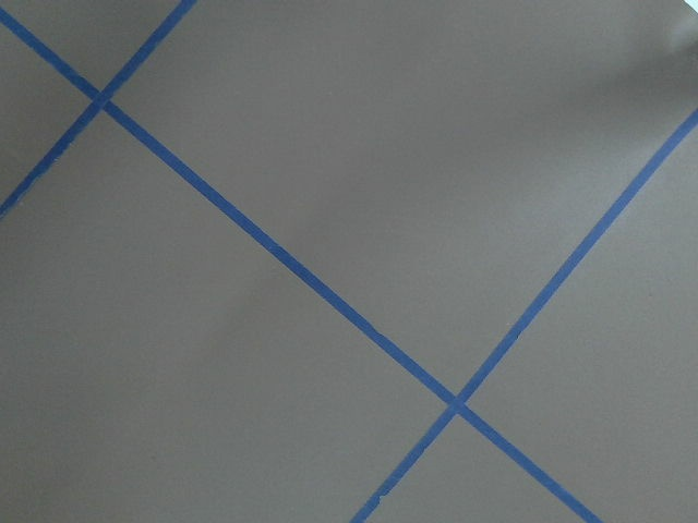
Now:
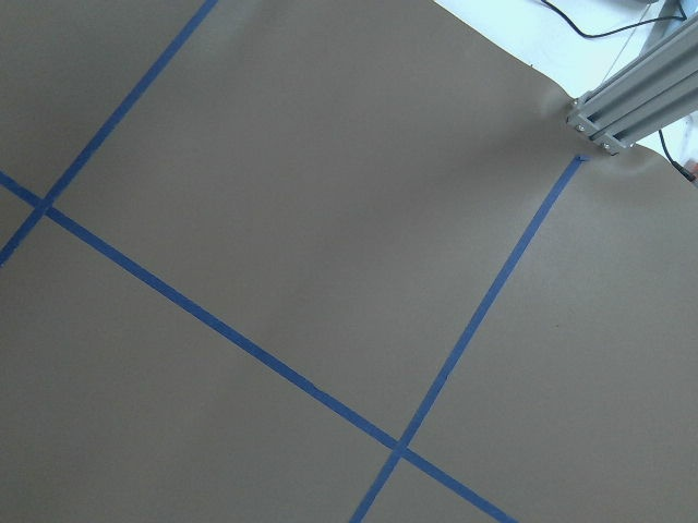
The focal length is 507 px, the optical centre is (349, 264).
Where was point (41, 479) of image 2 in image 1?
[84, 387]
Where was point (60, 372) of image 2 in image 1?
[109, 280]
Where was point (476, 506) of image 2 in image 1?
[529, 474]
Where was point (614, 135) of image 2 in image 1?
out of view
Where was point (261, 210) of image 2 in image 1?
[334, 129]
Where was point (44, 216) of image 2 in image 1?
[101, 110]
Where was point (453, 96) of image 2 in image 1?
[569, 16]
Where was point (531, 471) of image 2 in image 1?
[595, 446]
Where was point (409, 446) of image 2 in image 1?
[467, 403]
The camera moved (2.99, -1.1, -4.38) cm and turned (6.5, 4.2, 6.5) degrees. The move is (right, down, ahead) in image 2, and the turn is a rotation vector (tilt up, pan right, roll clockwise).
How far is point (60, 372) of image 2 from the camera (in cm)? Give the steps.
In image 1: (109, 280)
Lens distortion: small
With the camera's turn undone = (109, 280) rotated by (-6.5, -4.2, -6.5) degrees = (65, 371)
Parallax in x = 65 − 60 = 5 px, too small to triangulate
Depth ≈ 44.8 cm
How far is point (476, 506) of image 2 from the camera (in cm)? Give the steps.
In image 1: (529, 474)
Lens distortion: small
With the camera's turn undone = (529, 474) rotated by (-6.5, -4.2, -6.5) degrees = (523, 518)
Parallax in x = 523 − 476 = 47 px
Pixels from centre = 523 − 349 = 174 px
Depth = (focal length × move right − pixels from centre × move ahead) / parallax = (507 × 2.99 − 174 × (-4.38)) / 47 = (1515.93 − (-762.12)) / 47 = 2278.05 / 47 = 48.5 cm
